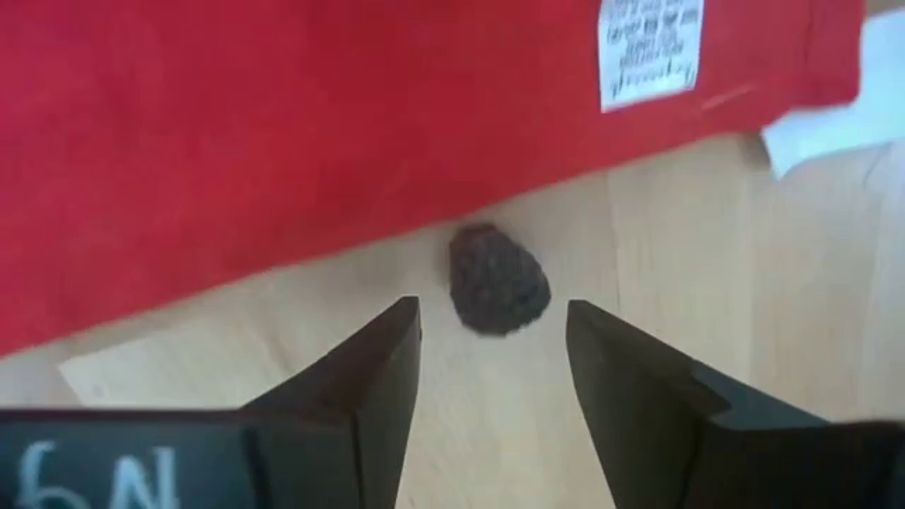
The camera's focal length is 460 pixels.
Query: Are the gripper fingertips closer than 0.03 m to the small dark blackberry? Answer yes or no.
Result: Yes.
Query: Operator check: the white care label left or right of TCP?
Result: Right.
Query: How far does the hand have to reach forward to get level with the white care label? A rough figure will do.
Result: Around 0.02 m.
